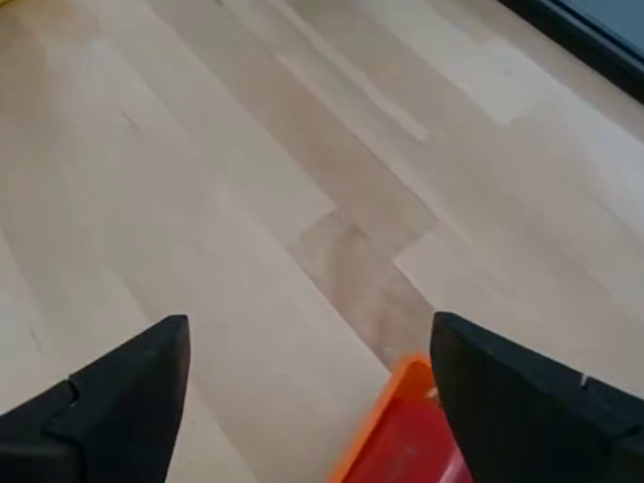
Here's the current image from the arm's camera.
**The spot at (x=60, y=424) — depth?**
58 millimetres.

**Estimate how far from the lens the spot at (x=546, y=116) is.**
391 millimetres.

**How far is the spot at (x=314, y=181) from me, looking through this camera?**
344 millimetres.

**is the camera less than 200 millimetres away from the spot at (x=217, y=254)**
No.

